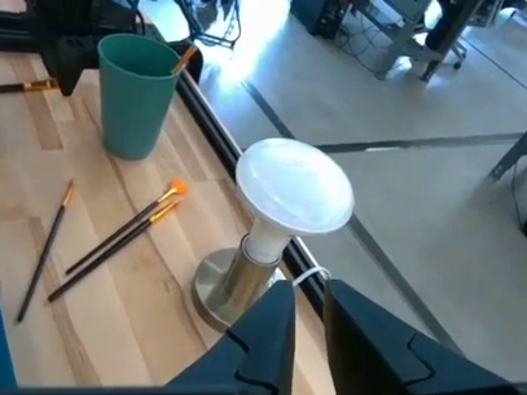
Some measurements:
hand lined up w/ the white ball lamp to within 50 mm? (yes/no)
Yes.
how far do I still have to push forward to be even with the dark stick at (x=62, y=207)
311 mm.
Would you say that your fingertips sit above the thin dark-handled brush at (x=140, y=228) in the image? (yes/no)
No.
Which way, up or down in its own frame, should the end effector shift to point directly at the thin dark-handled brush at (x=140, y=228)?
Down.
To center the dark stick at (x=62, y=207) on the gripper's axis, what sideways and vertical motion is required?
Left: 229 mm, then down: 73 mm.
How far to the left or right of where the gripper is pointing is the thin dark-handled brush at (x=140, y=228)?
Left: 155 mm.
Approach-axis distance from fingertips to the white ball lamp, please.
205 mm.
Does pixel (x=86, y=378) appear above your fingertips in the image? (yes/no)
No.
